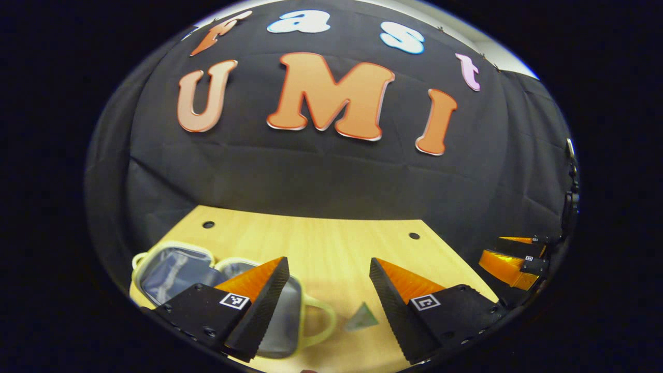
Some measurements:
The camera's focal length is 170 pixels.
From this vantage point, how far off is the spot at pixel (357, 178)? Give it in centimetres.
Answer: about 60.1 cm
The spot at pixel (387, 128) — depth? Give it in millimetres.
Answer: about 505 mm
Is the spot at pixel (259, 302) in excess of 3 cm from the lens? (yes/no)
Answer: yes
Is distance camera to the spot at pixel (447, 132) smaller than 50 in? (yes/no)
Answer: yes
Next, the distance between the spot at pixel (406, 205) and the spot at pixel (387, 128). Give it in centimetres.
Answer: about 39.7 cm
